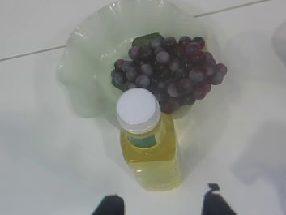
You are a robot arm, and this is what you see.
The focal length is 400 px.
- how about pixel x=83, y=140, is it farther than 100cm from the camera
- no
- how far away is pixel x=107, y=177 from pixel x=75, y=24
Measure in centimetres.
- As the crow flies, pixel x=75, y=24 to pixel x=107, y=177 is 27.8cm.
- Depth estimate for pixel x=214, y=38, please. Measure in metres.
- In camera coordinates, pixel x=214, y=38 has a depth of 0.629m.
